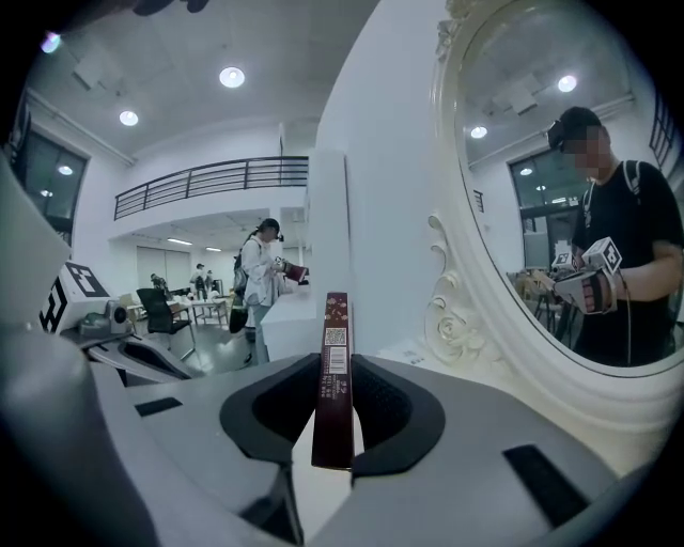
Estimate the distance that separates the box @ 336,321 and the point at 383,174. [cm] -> The straight-line distance between the box @ 336,321 and the point at 383,174 is 63.2 cm.
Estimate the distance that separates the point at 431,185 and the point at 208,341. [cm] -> The straight-line distance between the point at 431,185 and the point at 208,341 is 350.1 cm.
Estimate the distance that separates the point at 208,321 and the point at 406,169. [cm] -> The straight-line distance between the point at 208,321 and the point at 406,169 is 422.1 cm.
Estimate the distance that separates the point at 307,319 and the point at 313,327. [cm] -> The straight-line distance between the point at 307,319 and the point at 313,327 is 6.5 cm.
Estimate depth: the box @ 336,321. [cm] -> The z-distance from the camera to the box @ 336,321 is 12.4 cm.
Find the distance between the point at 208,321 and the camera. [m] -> From where the picture was taken, the point at 208,321 is about 2.931 m away.
